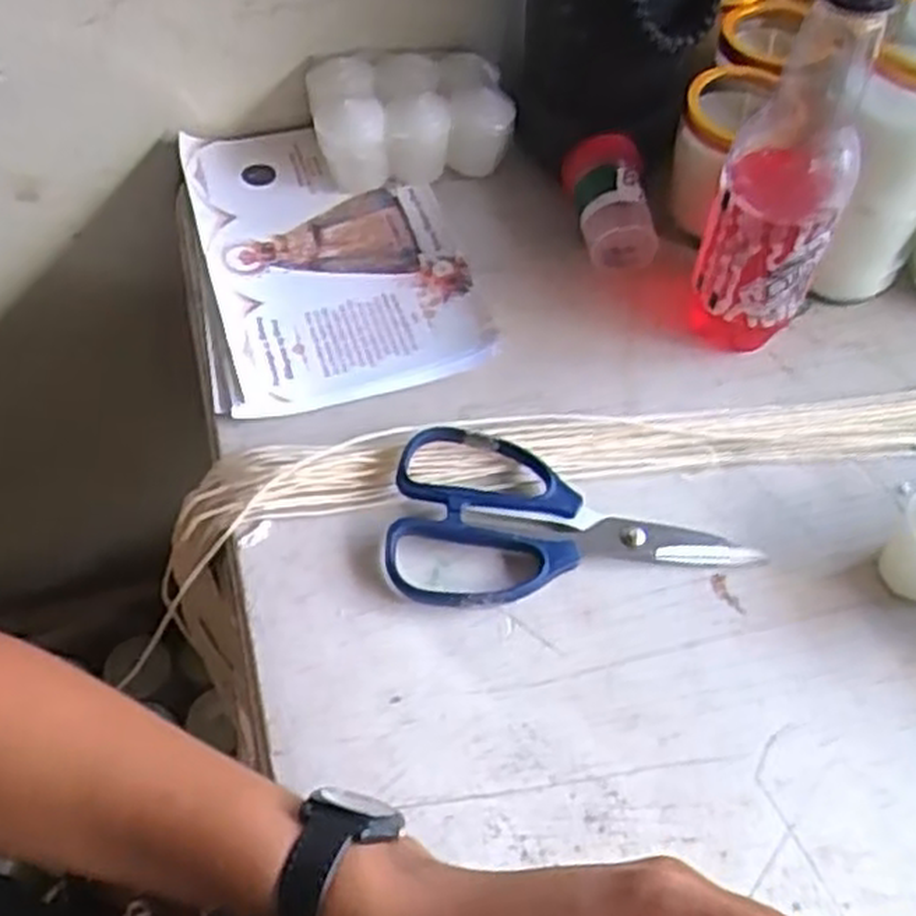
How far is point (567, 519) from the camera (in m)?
0.42
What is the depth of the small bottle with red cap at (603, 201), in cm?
52.7
